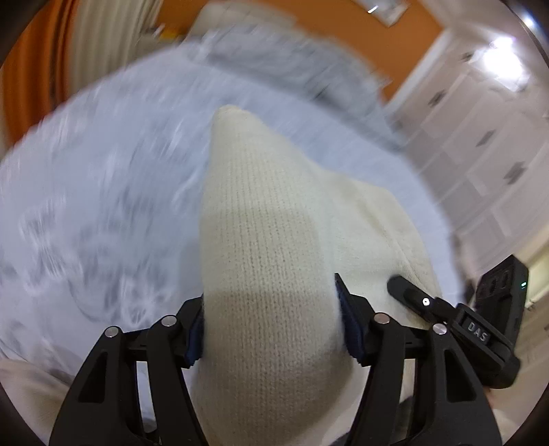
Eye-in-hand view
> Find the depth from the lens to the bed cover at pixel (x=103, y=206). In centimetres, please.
Roughly 21.8 cm from the viewpoint.
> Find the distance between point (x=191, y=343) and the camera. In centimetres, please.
Around 6.9 cm.
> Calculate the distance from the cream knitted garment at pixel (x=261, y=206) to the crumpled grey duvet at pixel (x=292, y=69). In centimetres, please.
About 122.1 cm, straight-line.
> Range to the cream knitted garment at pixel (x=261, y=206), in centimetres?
Its depth is about 10.3 cm.
